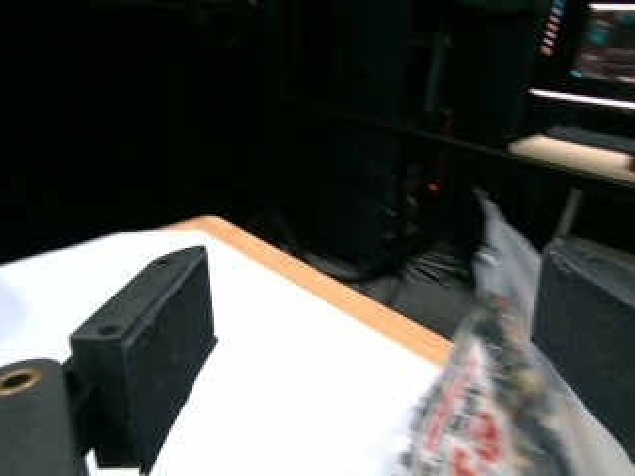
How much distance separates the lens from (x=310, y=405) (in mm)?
412

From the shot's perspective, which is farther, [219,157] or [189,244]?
[219,157]

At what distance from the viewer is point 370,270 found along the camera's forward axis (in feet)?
6.246

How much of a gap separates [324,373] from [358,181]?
137.2cm

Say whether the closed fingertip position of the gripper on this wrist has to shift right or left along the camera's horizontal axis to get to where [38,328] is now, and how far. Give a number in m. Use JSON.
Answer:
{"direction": "left", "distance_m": 0.320}

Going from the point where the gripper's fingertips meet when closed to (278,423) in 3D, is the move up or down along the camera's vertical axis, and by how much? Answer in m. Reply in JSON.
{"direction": "down", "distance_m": 0.162}

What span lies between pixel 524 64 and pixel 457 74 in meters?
0.485

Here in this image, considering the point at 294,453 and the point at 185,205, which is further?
the point at 185,205

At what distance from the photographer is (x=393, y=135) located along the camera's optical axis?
125.1 centimetres

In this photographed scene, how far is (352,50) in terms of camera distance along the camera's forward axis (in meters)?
1.516

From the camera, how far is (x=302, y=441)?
14.79 inches

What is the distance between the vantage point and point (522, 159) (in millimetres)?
1027

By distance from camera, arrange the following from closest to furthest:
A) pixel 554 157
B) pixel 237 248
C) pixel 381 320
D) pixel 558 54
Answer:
pixel 381 320, pixel 237 248, pixel 554 157, pixel 558 54

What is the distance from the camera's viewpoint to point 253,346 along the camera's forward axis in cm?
48.3

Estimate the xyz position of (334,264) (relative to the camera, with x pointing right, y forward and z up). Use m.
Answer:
(0.078, 1.942, -0.120)

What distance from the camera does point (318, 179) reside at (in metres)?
1.776

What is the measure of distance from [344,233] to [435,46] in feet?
2.984

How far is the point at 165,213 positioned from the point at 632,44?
1599mm

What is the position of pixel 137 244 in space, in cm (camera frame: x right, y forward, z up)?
(-27.5, 67.4, -1.1)

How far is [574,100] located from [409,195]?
2.562 ft

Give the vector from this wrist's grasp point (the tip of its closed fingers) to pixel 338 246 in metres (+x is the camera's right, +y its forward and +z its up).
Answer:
(0.082, 1.809, -0.033)

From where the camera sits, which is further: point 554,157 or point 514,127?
point 514,127

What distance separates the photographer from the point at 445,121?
1994 millimetres

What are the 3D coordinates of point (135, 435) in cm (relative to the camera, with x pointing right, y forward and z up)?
(-2.9, 6.9, -3.1)

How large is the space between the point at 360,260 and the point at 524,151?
936 millimetres

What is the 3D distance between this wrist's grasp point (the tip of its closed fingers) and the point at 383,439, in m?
0.323

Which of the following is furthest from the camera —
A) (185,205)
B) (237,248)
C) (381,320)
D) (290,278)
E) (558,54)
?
(185,205)
